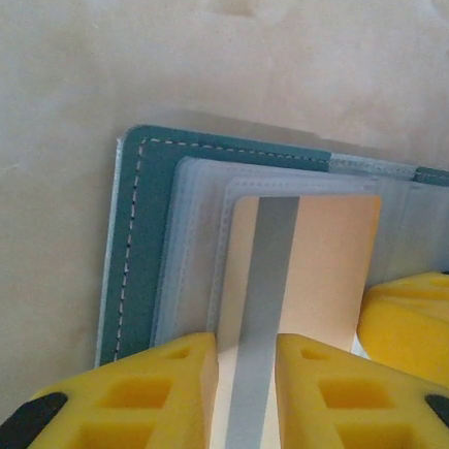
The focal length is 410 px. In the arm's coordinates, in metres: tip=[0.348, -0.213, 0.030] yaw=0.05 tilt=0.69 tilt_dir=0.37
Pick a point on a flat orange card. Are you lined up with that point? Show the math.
Flat orange card: pixel (330, 264)
Where the gripper would land, going straight down: (232, 344)
Gap right in the image ≈ 0.033 m
Gap up in the image ≈ 0.013 m
Image right, in the arm's axes = (cos(yaw), sin(yaw)) = (cos(0.05), sin(0.05)) = (0.999, 0.050)
Image up, in the arm's axes = (-sin(yaw), cos(yaw)) = (-0.050, 0.999)
Move = gap right × image right + gap up × image up = 0.033 × (0.999, 0.050) + 0.013 × (-0.050, 0.999) = (0.032, 0.015) m
Target = tip + move = (0.348, -0.213) + (0.032, 0.015) = (0.380, -0.198) m
Length of the move = √(0.032² + 0.015²) = 0.035 m
Lined up (within 0.02 m)? 0.035 ≥ 0.02, so no
